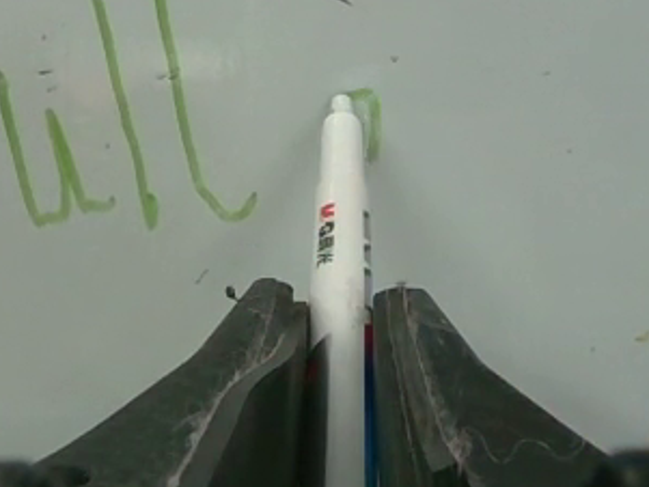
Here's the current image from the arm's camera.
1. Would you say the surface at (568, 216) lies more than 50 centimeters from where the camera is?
nope
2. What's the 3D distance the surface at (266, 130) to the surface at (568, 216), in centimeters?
6.6
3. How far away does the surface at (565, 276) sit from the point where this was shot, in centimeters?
20.3
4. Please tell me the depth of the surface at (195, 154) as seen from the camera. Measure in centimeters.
20.2
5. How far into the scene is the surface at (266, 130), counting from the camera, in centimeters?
19.7
